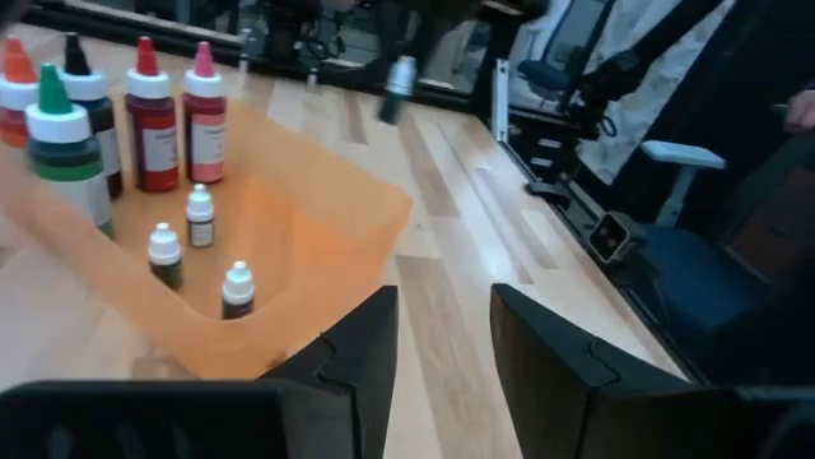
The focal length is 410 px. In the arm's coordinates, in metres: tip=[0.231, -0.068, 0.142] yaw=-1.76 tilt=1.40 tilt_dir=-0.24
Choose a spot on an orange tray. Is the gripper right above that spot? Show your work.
Orange tray: pixel (306, 242)
Where the gripper would land: below the image
Offset right in the image ≈ -0.067 m
Offset up in the image ≈ 0.220 m
Image right, in the arm's axes = (cos(yaw), sin(yaw)) = (cos(-1.76), sin(-1.76)) = (-0.188, -0.982)
Image up, in the arm's axes = (-sin(yaw), cos(yaw)) = (0.982, -0.188)
Move = offset right × image right + offset up × image up = -0.067 × (-0.188, -0.982) + 0.220 × (0.982, -0.188) = (0.229, 0.024) m
New position = tip + move = (0.231, -0.068) + (0.229, 0.024) = (0.460, -0.044) m
Length of the move = √(0.229² + 0.024²) = 0.230 m
Lined up (within 0.02 m)? 0.230 ≥ 0.02, so no
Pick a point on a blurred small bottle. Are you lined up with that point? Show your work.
Blurred small bottle: pixel (400, 78)
Where the gripper would land: below the image
Offset right in the image ≈ -0.022 m
Offset up in the image ≈ 0.232 m
Image right, in the arm's axes = (cos(yaw), sin(yaw)) = (cos(-1.76), sin(-1.76)) = (-0.188, -0.982)
Image up, in the arm's axes = (-sin(yaw), cos(yaw)) = (0.982, -0.188)
Move = offset right × image right + offset up × image up = -0.022 × (-0.188, -0.982) + 0.232 × (0.982, -0.188) = (0.232, -0.022) m
New position = tip + move = (0.231, -0.068) + (0.232, -0.022) = (0.463, -0.090) m
Length of the move = √(0.232² + (-0.022)²) = 0.233 m
Lined up (within 0.02 m)? 0.233 ≥ 0.02, so no
